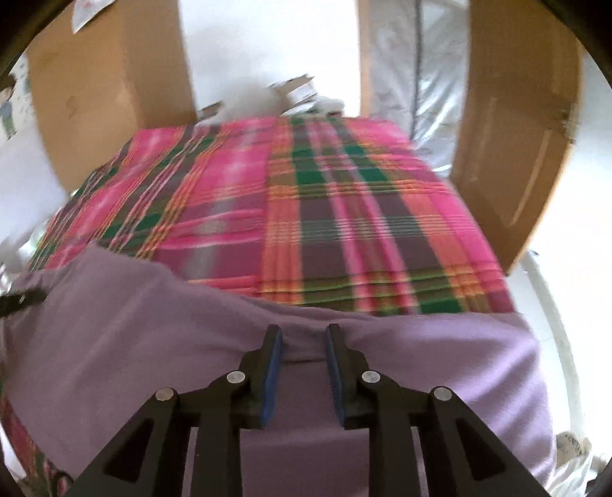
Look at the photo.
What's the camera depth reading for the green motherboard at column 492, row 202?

I can't find the green motherboard in this picture.

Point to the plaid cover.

column 307, row 214

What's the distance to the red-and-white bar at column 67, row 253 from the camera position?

I can't spot any red-and-white bar.

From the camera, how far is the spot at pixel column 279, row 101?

1174 millimeters

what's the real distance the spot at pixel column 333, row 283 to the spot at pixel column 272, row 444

109 millimeters

